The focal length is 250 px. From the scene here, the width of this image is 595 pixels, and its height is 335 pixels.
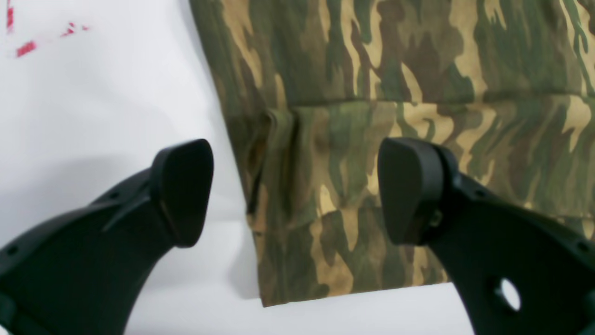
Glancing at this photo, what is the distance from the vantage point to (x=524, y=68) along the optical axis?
0.169m

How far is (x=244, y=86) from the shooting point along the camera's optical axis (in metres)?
0.174

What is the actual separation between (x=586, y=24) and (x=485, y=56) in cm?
7.0

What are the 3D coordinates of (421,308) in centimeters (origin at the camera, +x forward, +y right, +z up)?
(18.7, 8.8, -10.3)

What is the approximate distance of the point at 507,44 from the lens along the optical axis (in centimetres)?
16.8

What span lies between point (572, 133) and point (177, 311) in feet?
1.052

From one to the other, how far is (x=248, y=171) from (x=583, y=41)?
244 mm

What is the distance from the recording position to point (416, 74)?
0.557ft

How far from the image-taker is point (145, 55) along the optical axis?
0.586 feet

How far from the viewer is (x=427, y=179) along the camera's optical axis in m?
0.068

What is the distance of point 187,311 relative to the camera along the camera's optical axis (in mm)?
205

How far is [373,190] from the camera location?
0.178 meters

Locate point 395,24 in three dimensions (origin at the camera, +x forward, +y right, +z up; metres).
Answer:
(0.167, 0.062, 0.096)

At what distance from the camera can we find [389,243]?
182 millimetres

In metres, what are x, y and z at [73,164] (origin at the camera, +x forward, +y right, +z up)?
(0.194, -0.178, 0.005)

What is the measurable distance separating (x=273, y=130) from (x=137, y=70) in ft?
0.383

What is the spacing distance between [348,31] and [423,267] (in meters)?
0.173
